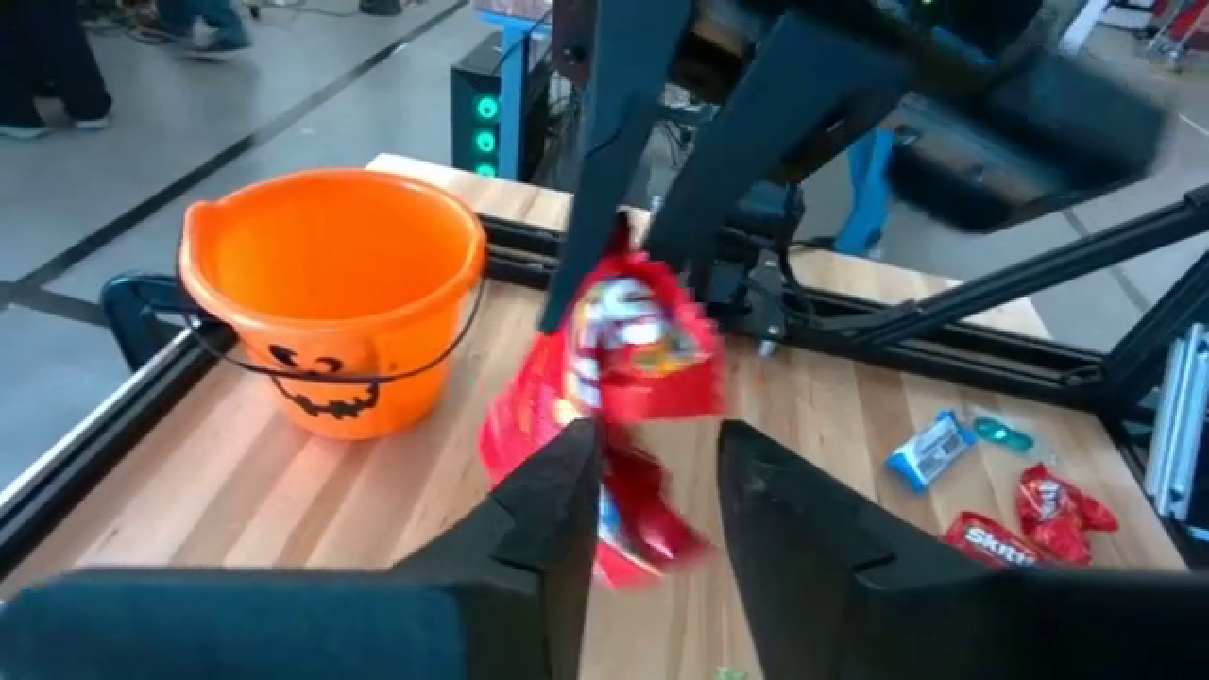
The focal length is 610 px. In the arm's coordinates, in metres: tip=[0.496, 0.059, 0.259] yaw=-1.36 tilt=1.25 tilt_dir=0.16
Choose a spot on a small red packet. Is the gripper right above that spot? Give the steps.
Small red packet: at (979, 537)
Going straight down, the gripper lands at: (654, 489)
Gap right in the picture ≈ 0.281 m
Gap up in the picture ≈ 0.172 m, ignoring height (the point only appears below the landing spot because of the viewpoint)
Picture right, in the arm's axes = (cos(yaw), sin(yaw)) = (cos(-1.36), sin(-1.36)) = (0.209, -0.978)
Picture up, in the arm's axes = (-sin(yaw), cos(yaw)) = (0.978, 0.209)
Move = gap right × picture right + gap up × picture up = 0.281 × (0.209, -0.978) + 0.172 × (0.978, 0.209) = (0.227, -0.239) m
Goal = tip + move = (0.496, 0.059) + (0.227, -0.239) = (0.723, -0.180) m
Length of the move = √(0.227² + (-0.239)²) = 0.330 m
Lined up (within 0.02 m)? 0.330 ≥ 0.02, so no
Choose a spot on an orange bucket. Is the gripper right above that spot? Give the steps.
Orange bucket: at (333, 255)
Going straight down, the gripper lands at: (654, 489)
Gap right in the picture ≈ -0.189 m
Gap up in the picture ≈ 0.311 m
Picture right, in the arm's axes = (cos(yaw), sin(yaw)) = (cos(-1.36), sin(-1.36)) = (0.209, -0.978)
Picture up, in the arm's axes = (-sin(yaw), cos(yaw)) = (0.978, 0.209)
Move = gap right × picture right + gap up × picture up = -0.189 × (0.209, -0.978) + 0.311 × (0.978, 0.209) = (0.265, 0.250) m
Goal = tip + move = (0.496, 0.059) + (0.265, 0.250) = (0.761, 0.309) m
Length of the move = √(0.265² + 0.250²) = 0.364 m
Lined up (within 0.02 m)? 0.364 ≥ 0.02, so no
